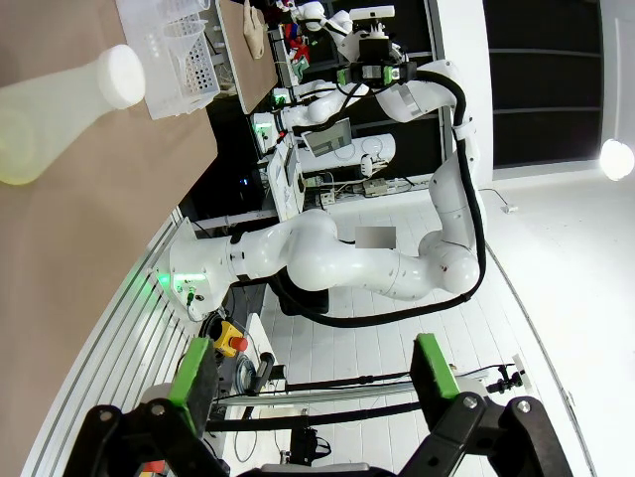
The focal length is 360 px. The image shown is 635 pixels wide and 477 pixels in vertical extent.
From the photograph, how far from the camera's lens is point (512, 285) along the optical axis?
121.07 inches

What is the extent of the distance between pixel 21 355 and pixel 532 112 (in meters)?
5.433

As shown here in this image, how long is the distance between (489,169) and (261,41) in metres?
3.725

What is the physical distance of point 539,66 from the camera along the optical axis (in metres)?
3.727

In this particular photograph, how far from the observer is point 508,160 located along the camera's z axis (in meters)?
4.577

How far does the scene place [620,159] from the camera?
218.1cm

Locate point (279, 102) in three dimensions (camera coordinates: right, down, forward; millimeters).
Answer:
(-254, -980, 2346)

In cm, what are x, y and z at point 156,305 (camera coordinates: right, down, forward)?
(-35.1, 13.3, 72.9)

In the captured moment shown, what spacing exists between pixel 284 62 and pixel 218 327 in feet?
10.722

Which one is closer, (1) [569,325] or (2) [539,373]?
(2) [539,373]

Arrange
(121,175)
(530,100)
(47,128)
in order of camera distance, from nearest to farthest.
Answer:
(47,128)
(121,175)
(530,100)

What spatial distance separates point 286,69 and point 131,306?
3451 mm

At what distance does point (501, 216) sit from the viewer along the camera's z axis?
3941 mm

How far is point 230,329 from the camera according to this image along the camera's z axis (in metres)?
0.941

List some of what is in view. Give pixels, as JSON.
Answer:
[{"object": "black cable", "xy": [461, 113]}]

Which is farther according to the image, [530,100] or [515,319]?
[530,100]

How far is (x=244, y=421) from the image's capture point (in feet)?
1.934

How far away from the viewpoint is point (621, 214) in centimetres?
339.7
